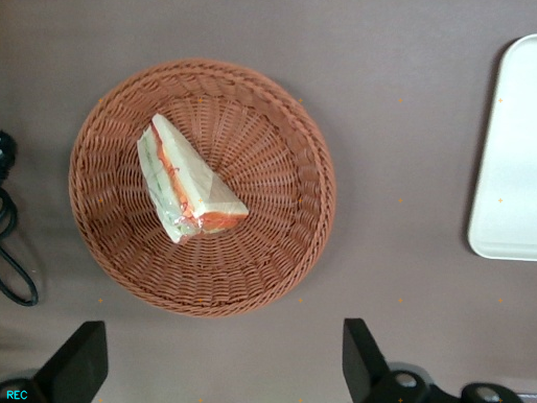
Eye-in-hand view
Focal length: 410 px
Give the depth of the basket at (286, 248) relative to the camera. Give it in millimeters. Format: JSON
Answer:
{"estimate_mm": 489}
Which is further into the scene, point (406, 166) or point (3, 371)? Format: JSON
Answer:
{"estimate": "point (3, 371)"}
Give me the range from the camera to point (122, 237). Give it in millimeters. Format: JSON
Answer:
{"estimate_mm": 496}
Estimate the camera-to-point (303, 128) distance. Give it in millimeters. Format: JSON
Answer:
{"estimate_mm": 415}
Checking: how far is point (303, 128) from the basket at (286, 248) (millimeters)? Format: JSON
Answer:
{"estimate_mm": 152}
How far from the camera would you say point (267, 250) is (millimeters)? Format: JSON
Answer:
{"estimate_mm": 503}
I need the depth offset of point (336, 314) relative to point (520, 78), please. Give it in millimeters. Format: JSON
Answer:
{"estimate_mm": 99}
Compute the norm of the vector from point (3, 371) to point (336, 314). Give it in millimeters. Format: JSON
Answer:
{"estimate_mm": 479}
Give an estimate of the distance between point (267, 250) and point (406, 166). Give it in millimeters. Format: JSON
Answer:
{"estimate_mm": 198}
